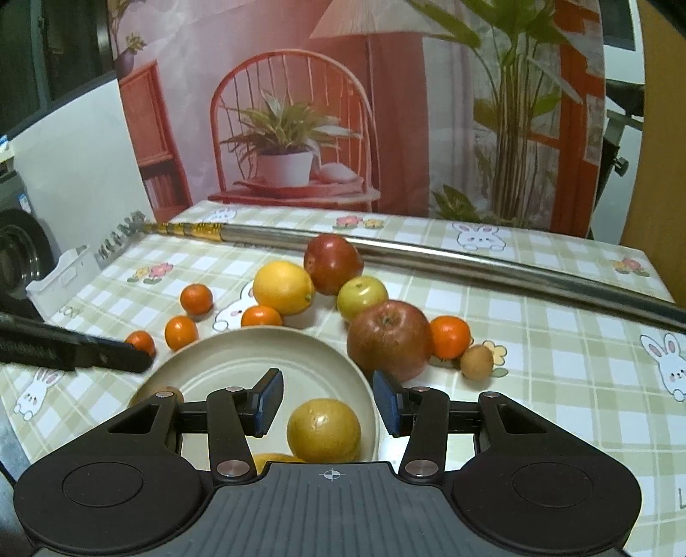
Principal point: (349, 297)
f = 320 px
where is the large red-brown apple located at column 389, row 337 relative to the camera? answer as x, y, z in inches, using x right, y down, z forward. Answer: (1.6, 1.0, 8.7)
